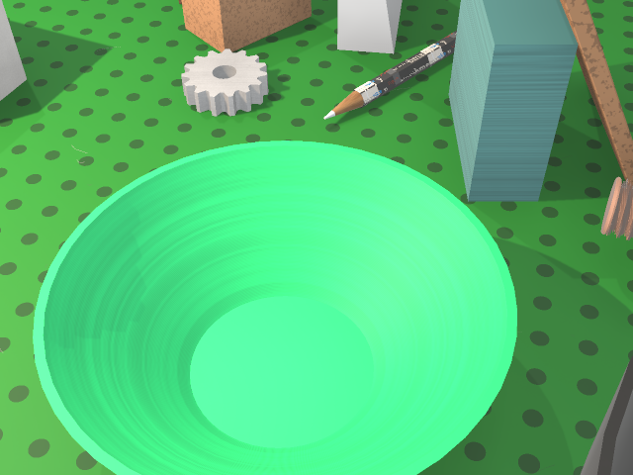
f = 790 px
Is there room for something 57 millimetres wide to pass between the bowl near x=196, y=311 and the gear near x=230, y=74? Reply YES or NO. YES
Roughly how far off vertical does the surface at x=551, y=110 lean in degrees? about 0°
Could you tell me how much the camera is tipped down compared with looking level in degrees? about 45°
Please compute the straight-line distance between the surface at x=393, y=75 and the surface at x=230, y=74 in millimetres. about 91 millimetres
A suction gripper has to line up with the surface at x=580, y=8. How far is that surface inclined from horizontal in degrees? about 90°
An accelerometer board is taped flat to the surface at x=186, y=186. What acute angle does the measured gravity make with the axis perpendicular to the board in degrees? about 50°
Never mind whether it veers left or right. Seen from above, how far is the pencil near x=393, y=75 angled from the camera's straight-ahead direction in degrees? about 47°
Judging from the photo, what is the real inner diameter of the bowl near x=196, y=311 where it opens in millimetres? about 156 millimetres
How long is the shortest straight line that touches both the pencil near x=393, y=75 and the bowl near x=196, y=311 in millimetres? about 93 millimetres
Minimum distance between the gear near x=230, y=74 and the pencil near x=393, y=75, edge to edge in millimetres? about 40 millimetres
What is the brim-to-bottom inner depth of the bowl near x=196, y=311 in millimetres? about 45 millimetres
